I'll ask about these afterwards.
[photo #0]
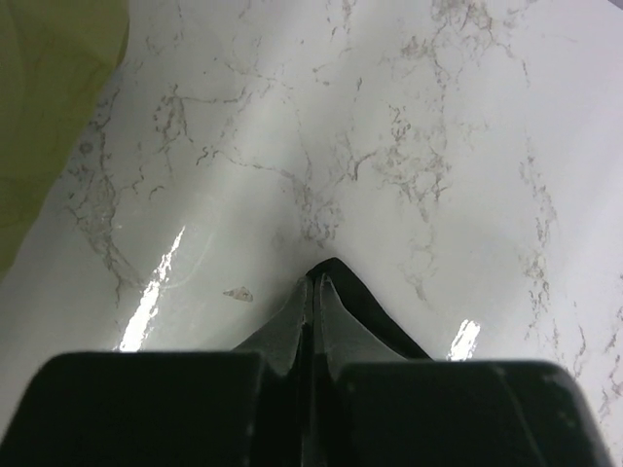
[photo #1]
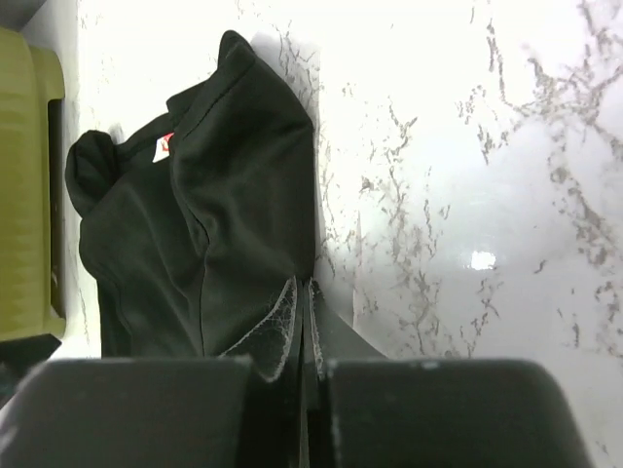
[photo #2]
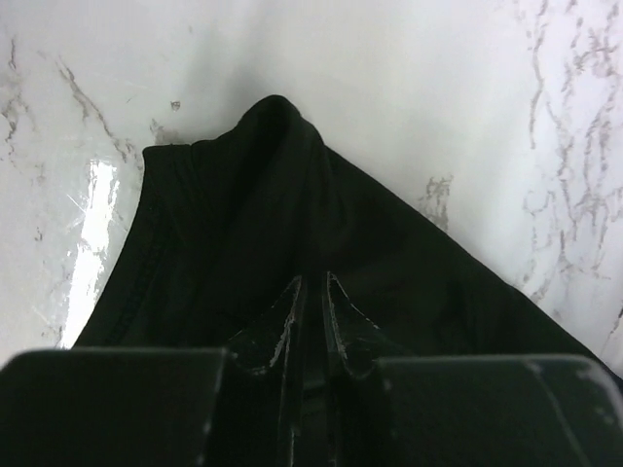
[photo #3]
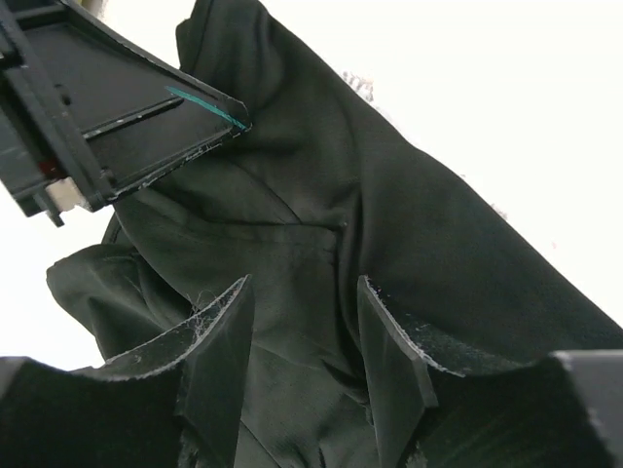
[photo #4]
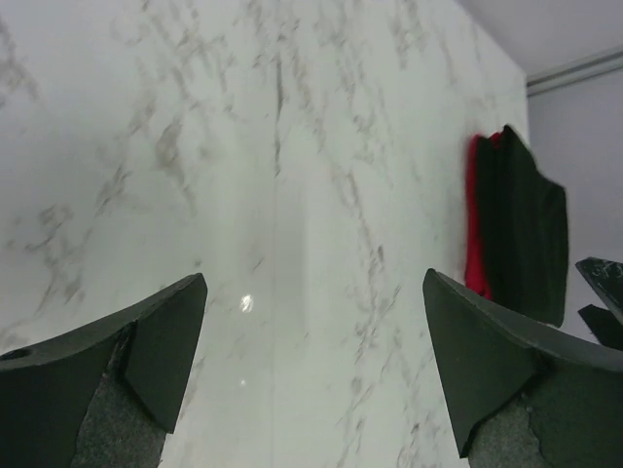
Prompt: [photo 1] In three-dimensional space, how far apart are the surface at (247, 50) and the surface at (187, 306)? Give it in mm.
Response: Straight line: 136 millimetres.

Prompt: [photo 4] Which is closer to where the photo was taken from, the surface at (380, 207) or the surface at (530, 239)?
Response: Closer: the surface at (380, 207)

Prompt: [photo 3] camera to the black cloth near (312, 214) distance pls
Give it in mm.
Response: That's 174 millimetres.

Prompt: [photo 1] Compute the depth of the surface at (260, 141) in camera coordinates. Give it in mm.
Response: Estimated at 160 millimetres.

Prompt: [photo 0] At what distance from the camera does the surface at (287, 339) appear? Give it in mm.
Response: Roughly 84 millimetres.

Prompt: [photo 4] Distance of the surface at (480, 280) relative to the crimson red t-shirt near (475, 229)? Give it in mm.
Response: Close to 58 millimetres.

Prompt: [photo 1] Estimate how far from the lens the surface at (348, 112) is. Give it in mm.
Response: About 136 millimetres.

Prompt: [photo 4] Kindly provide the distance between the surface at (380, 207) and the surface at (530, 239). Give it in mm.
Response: roughly 201 millimetres

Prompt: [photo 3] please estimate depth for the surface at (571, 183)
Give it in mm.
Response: 128 millimetres, roughly.

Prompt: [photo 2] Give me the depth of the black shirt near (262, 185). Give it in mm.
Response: Roughly 137 millimetres from the viewpoint.

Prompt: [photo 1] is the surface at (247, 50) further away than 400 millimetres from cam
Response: No

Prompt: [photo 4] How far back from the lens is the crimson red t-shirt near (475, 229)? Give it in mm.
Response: 430 millimetres from the camera.

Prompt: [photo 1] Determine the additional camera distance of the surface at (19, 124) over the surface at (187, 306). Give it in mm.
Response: Looks like 136 millimetres.

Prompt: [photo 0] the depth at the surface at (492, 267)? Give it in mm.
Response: Roughly 168 millimetres.

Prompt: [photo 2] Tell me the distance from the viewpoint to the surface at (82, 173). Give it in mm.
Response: The depth is 124 millimetres.

